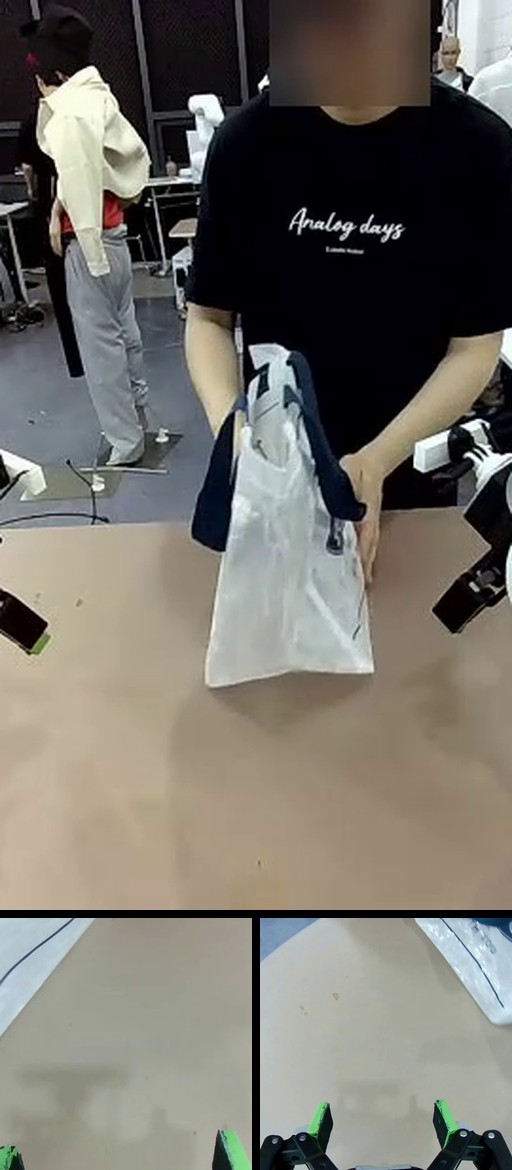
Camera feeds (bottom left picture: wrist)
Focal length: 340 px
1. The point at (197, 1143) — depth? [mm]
261
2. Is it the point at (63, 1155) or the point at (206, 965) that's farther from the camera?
point at (206, 965)
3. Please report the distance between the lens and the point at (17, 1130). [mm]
233
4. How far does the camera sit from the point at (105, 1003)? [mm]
264
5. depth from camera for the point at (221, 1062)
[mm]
277
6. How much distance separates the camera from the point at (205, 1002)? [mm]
283
